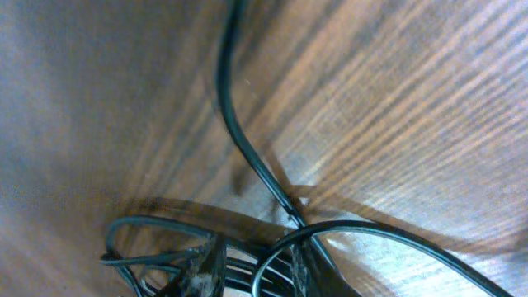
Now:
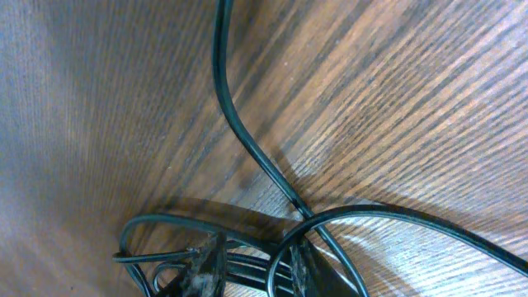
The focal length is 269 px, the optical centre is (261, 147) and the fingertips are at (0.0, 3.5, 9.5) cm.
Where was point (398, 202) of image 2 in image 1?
[386, 220]
